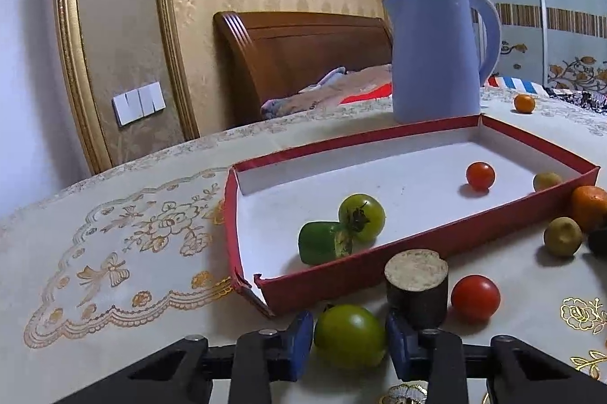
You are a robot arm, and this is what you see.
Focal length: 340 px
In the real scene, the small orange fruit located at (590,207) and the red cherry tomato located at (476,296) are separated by 6 inches, point to point.
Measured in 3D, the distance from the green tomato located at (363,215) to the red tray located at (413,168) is 6 inches.
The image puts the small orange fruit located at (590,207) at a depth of 9 inches.
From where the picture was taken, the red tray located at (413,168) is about 14 inches away.
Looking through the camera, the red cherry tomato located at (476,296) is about 7 inches away.
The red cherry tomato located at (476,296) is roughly 1 inch across.
